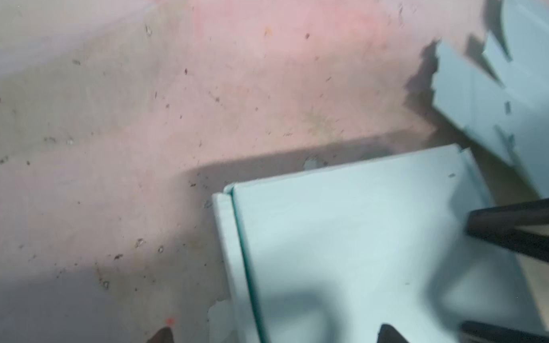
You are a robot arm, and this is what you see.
What's the difference between how far the point at 85,152 is and how far the point at 0,321 is from the camera (cm)?
Roughly 3.3 centimetres farther from the camera.
What's the difference between how far the point at 59,11 is and how far the point at 108,288 is from the camera (cm)?
Roughly 4.2 centimetres farther from the camera.
What's the difference between how far the point at 510,60 is and how far the point at 187,223 is from the camera (cm)?
Roughly 14.5 centimetres farther from the camera.
Estimate the camera's range to the point at 359,296. In cm, please.
11.6 centimetres.
What is the Euclidean distance between the point at 0,321 and the point at 108,288 (cm)?
4.2 centimetres
If I drew a straight line from the point at 187,223 to the point at 510,60, how long would it be (cm)?
Just about 36.1 centimetres.
If I drew a straight line from the point at 359,296 to the point at 85,152, how long would it be (cm)?
Close to 15.6 centimetres.
